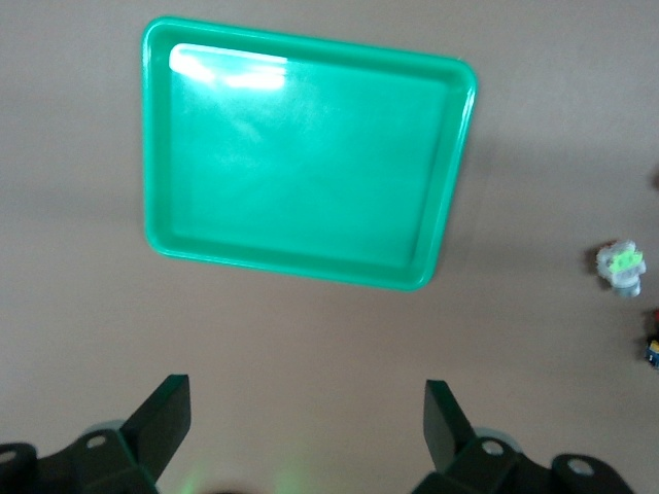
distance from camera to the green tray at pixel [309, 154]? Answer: 44.4 centimetres
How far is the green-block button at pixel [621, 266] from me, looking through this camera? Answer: 45.0 centimetres
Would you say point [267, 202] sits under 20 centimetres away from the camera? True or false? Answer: False
